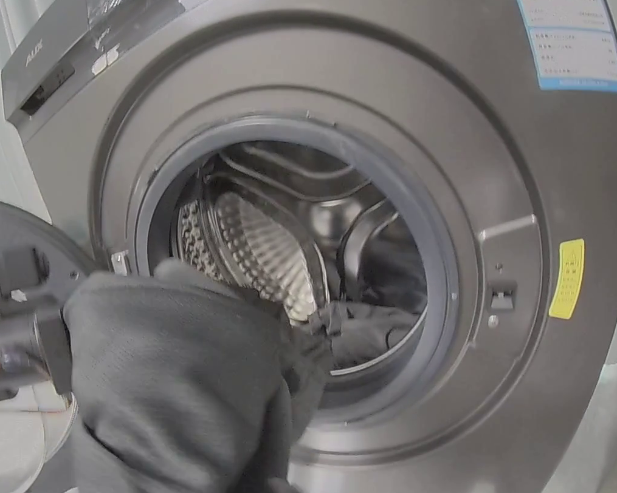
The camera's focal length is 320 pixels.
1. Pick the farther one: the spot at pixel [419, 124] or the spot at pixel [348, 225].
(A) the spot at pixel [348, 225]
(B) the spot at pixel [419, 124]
A
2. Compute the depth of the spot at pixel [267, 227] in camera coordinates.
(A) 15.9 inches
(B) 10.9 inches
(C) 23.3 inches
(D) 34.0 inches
C
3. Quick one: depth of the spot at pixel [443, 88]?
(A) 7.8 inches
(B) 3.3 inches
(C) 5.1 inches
A
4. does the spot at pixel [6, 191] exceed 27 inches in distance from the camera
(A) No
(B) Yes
B
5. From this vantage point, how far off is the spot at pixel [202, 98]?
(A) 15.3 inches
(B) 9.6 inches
B
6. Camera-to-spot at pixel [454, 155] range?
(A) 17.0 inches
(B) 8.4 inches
B
